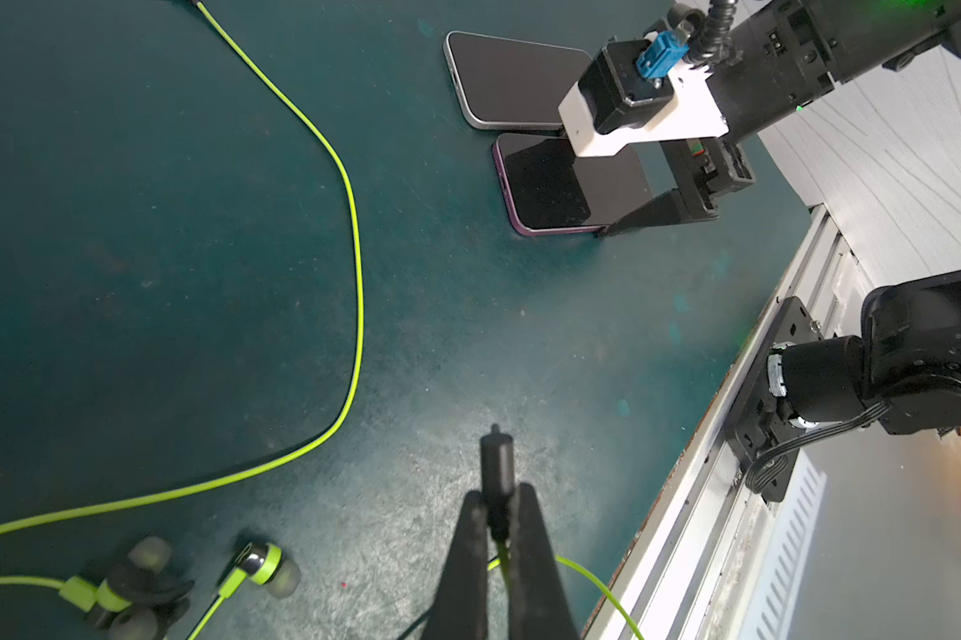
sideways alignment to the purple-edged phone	6 cm right
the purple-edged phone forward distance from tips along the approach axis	25 cm
